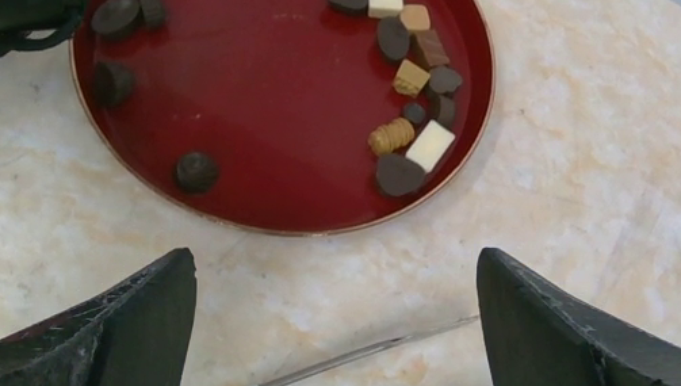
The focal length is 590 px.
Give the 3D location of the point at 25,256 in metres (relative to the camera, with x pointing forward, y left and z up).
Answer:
(0.357, 0.191, -0.038)

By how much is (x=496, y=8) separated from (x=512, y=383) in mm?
435

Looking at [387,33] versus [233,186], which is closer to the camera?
[233,186]

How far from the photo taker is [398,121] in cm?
41.5

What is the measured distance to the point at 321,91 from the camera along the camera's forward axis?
43.2 centimetres

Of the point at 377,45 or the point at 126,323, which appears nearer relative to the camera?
the point at 126,323

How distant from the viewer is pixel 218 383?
34.9 cm

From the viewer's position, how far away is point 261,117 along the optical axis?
1.365 ft

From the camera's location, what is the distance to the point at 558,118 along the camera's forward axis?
0.46m

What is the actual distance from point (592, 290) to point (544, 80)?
17.4 centimetres

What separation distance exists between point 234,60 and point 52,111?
0.13 meters

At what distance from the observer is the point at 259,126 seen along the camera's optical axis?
0.41 m

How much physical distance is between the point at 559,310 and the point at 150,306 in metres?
0.07

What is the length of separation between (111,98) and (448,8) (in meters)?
0.27

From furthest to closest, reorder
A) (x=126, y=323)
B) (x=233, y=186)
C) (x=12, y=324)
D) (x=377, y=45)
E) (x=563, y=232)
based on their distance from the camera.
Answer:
(x=377, y=45)
(x=563, y=232)
(x=233, y=186)
(x=12, y=324)
(x=126, y=323)

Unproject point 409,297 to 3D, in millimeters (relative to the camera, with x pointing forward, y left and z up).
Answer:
(387, -46, -69)

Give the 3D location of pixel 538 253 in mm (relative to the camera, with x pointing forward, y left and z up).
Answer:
(415, -141, -43)

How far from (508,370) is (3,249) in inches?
13.21

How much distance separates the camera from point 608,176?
1.474 ft

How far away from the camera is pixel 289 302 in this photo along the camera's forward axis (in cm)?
37.4

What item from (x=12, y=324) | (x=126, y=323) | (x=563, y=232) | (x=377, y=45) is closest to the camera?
(x=126, y=323)

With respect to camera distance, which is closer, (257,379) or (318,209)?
(257,379)

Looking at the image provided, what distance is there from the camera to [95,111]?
0.38m
